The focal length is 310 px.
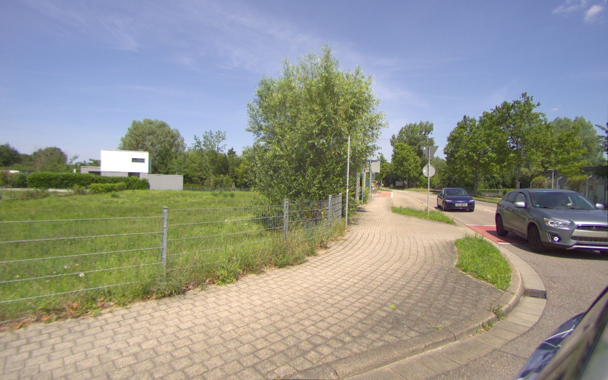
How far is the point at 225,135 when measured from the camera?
7193cm

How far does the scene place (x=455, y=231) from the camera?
445 inches

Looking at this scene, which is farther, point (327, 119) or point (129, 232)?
point (129, 232)

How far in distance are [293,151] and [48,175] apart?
172 feet

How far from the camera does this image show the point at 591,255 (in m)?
7.62

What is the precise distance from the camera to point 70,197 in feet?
104

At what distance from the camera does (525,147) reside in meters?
36.0

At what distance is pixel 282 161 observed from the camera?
1247 cm

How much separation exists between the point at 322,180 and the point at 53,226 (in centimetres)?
1313

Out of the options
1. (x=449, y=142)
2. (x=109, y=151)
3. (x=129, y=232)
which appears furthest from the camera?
(x=109, y=151)

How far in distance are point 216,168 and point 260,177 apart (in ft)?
224

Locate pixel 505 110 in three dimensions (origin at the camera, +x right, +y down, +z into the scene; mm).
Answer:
(23620, -8386, 36107)

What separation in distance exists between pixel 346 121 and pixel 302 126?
1772mm

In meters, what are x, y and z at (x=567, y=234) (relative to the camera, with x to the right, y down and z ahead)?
(6.27, 1.08, 7.37)

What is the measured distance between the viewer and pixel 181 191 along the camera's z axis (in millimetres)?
52174

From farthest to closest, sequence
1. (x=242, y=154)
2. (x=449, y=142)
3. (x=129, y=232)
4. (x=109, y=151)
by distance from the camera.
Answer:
(x=109, y=151)
(x=449, y=142)
(x=242, y=154)
(x=129, y=232)

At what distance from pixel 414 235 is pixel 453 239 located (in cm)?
104

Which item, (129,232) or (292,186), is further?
(129,232)

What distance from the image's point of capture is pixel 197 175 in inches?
2944

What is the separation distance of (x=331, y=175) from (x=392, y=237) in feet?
13.6

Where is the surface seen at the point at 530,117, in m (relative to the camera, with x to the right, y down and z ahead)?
(26.47, -7.61, 36.05)

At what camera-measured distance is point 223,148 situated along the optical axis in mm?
73967
